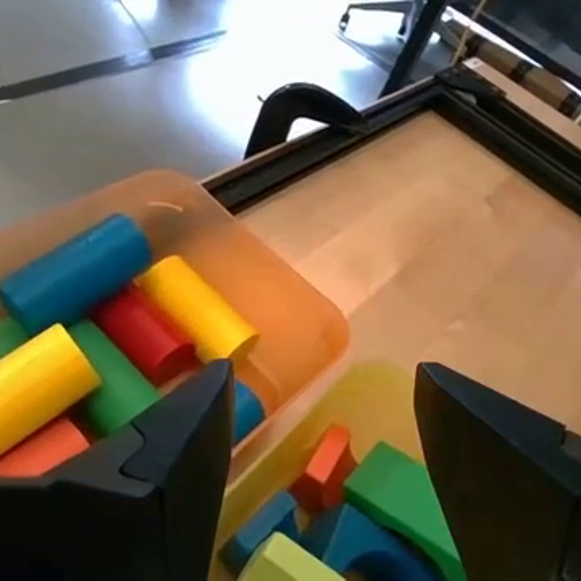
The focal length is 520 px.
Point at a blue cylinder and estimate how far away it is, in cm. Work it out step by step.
Location: (50, 292)
Edge pixels: (12, 315), (146, 237)
Apparent size = sqrt((146 - 12)^2 + (315 - 237)^2) = 155 px
Actual size: about 6.4 cm
Depth = focal length * actual size / apparent size = 520 * 6.4 / 155 = 21.5 cm
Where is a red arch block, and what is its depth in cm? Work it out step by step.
Location: (315, 489)
Edge pixels: (306, 511), (349, 441)
Apparent size = sqrt((349 - 306)^2 + (511 - 441)^2) = 82 px
Actual size: about 3.5 cm
Depth = focal length * actual size / apparent size = 520 * 3.5 / 82 = 22.2 cm
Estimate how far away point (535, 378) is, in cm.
33.0
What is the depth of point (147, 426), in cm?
7.5
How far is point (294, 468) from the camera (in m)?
0.230
